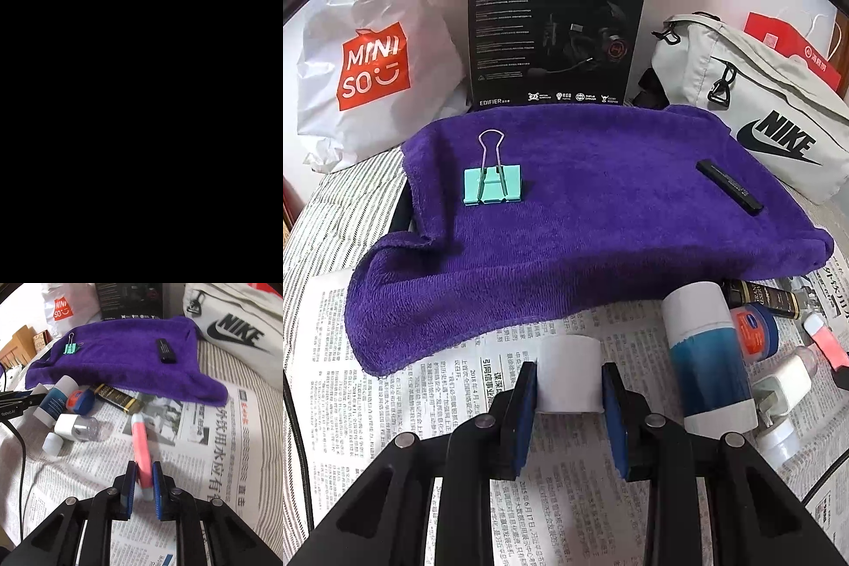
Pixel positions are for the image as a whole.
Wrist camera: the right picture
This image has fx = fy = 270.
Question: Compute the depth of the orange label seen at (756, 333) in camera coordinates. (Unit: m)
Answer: 0.121 metres

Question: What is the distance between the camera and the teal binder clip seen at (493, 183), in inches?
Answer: 7.0 inches

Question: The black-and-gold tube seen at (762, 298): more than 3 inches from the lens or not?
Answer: Yes

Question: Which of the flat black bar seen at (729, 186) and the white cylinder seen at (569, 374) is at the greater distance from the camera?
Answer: The flat black bar

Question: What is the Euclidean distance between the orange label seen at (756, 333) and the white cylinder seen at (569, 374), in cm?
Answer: 10.9 centimetres

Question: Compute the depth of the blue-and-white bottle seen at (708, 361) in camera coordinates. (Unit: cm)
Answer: 10.0 centimetres

